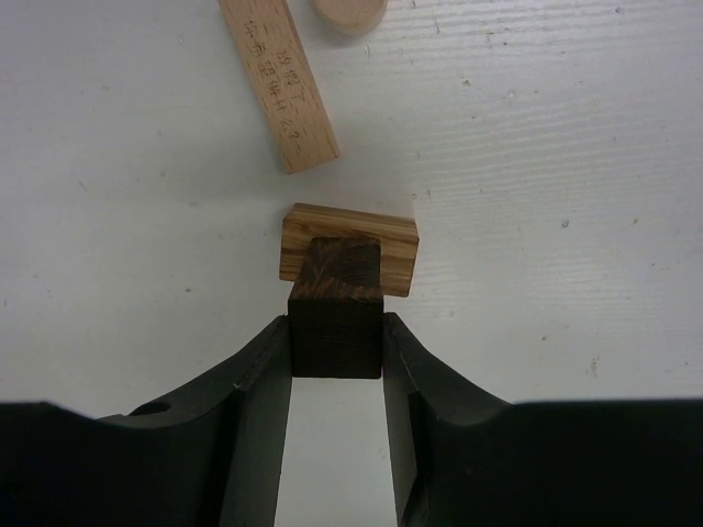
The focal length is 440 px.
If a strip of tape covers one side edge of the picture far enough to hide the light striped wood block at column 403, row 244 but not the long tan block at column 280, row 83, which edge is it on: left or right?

Right

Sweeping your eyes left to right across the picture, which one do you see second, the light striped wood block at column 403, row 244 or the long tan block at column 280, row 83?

The light striped wood block

